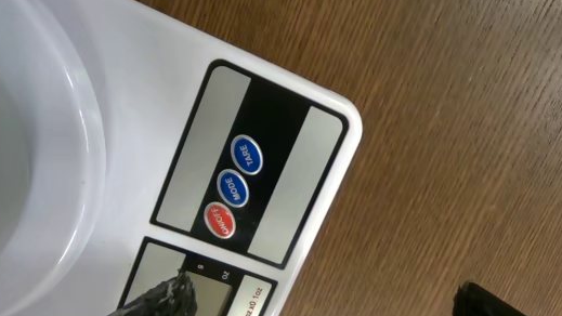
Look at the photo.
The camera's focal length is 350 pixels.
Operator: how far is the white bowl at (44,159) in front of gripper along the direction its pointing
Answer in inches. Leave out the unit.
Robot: 1.3
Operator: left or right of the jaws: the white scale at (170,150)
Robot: left
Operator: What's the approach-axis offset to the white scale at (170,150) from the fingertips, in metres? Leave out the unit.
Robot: 0.050
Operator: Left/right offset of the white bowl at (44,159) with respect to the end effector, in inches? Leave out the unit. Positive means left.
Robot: 3.6
